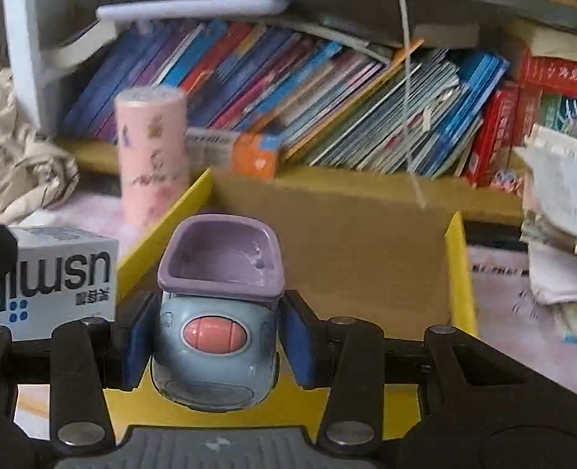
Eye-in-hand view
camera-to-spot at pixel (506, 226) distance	23.3 inches
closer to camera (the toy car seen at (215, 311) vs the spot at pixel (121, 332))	the spot at pixel (121, 332)
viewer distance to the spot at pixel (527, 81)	21.7 inches
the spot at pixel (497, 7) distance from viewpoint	23.4 inches
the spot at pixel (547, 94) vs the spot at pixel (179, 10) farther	the spot at pixel (547, 94)
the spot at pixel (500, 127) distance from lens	22.7 inches
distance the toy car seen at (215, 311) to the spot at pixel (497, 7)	27.3 inches
